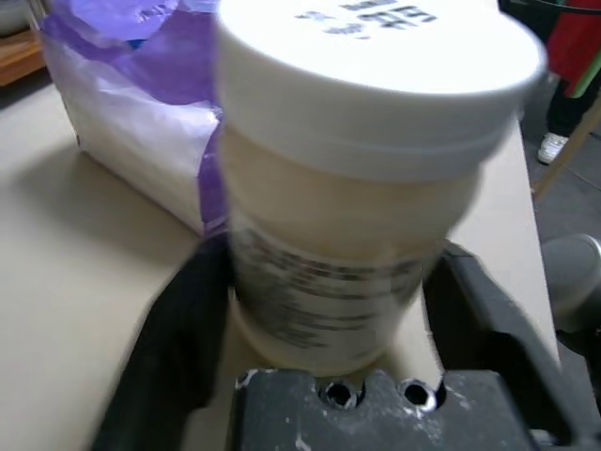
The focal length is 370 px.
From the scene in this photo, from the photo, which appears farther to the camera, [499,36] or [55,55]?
[55,55]

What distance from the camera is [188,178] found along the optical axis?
0.372 ft

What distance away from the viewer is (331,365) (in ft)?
0.304

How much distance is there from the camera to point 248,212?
69mm

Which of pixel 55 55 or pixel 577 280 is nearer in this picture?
pixel 55 55

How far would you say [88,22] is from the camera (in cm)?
11.9

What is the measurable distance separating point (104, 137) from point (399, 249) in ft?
0.399

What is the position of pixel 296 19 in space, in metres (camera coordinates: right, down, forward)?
(-0.001, -0.036, 0.063)

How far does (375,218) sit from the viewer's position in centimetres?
6.1

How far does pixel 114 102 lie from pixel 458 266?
4.69 inches

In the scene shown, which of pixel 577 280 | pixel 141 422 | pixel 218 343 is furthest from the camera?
pixel 577 280

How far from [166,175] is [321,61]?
8.2 centimetres

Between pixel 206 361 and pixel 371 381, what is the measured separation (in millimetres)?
34

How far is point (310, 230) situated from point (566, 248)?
0.330 m

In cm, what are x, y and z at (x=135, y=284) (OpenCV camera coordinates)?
(-5.6, 1.9, 12.3)

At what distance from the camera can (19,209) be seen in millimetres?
144

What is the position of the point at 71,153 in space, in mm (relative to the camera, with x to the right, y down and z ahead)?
(-108, -35, 171)

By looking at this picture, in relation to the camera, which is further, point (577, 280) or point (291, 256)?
point (577, 280)

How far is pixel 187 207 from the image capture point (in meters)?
0.126

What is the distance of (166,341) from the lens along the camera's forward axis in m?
0.066

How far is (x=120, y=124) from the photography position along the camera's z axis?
0.407 ft

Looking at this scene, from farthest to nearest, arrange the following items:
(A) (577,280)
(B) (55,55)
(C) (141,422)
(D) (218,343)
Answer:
(A) (577,280) > (B) (55,55) > (D) (218,343) > (C) (141,422)

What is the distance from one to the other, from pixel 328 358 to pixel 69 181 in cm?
13.5
